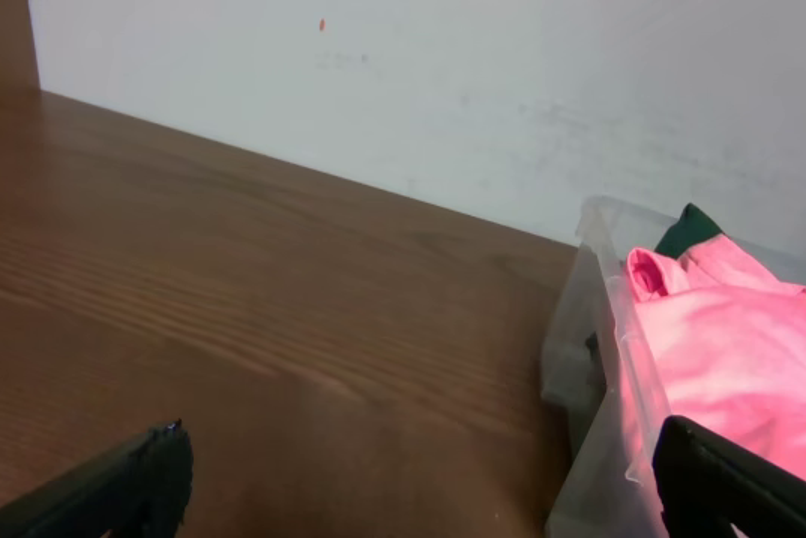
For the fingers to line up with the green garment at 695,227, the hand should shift 20 cm right.
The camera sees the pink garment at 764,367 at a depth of 21 cm.
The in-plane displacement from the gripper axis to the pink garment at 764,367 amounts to 15 cm right and 6 cm down.
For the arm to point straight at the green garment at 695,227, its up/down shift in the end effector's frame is 5 cm down.
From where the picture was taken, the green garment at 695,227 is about 33 cm away.
